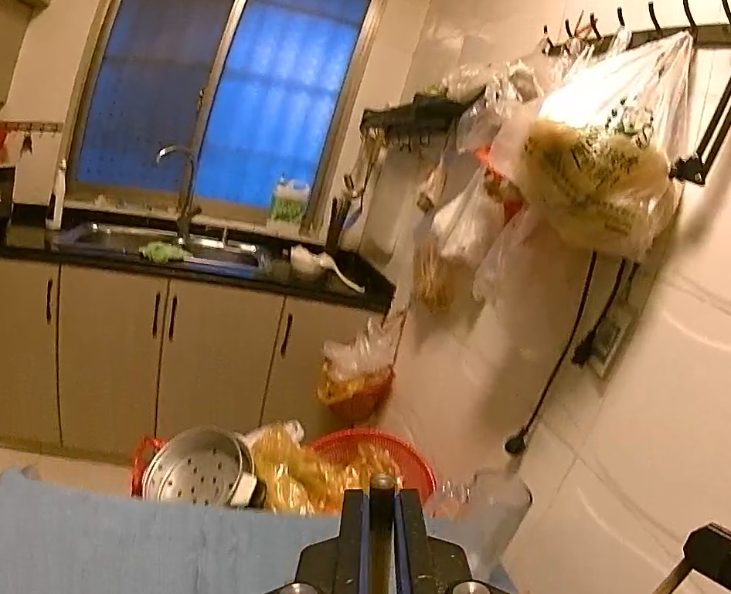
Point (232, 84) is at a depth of 1.828 metres.
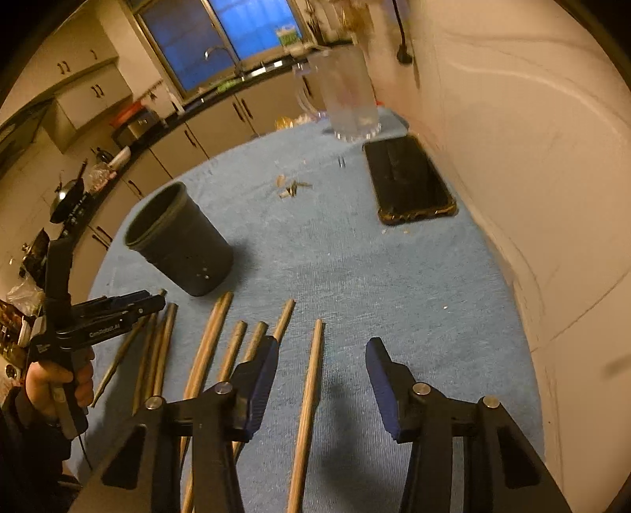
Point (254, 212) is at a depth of 0.290 metres.
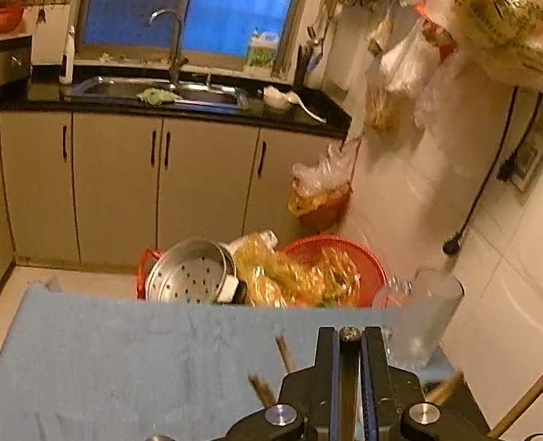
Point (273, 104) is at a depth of 1.466 metres.
